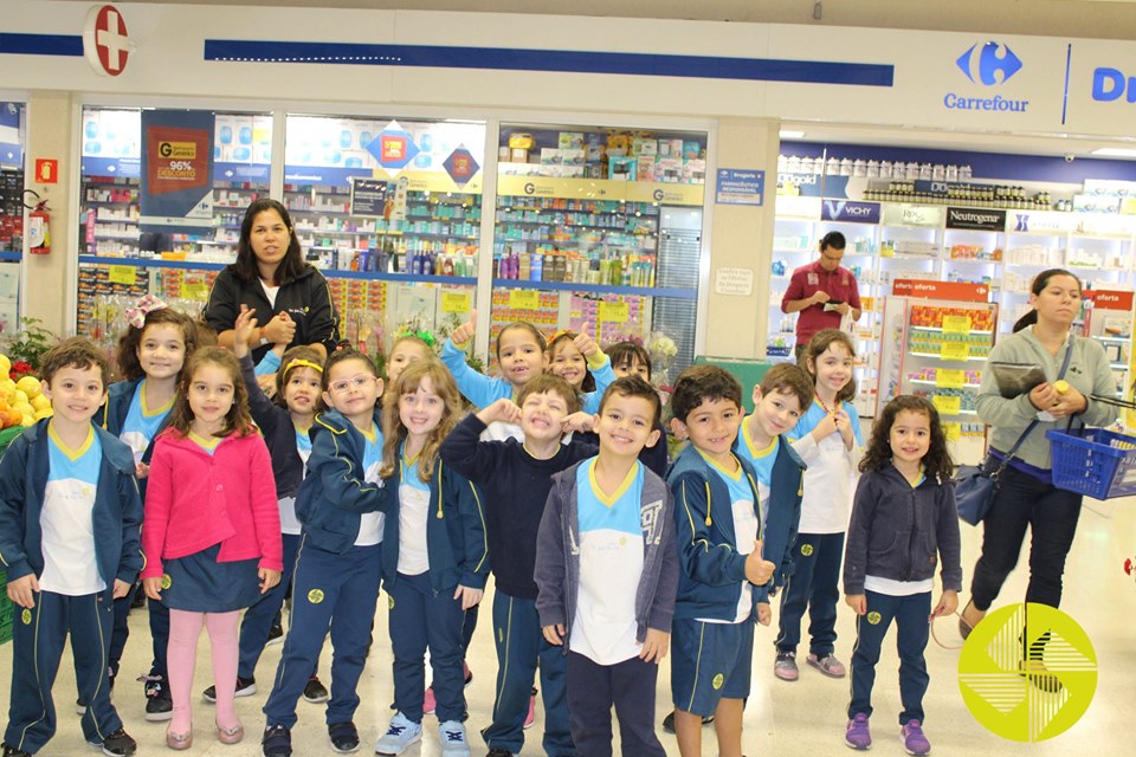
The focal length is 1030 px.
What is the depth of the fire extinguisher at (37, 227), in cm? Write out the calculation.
Endpoints: (39, 201), (39, 255)
Physical size: about 38.5 cm
Size in the image = 255 - 201 = 54 px
Distance = focal length * physical size / size in the image = 1030 * 38.5 / 54 = 734.4 cm
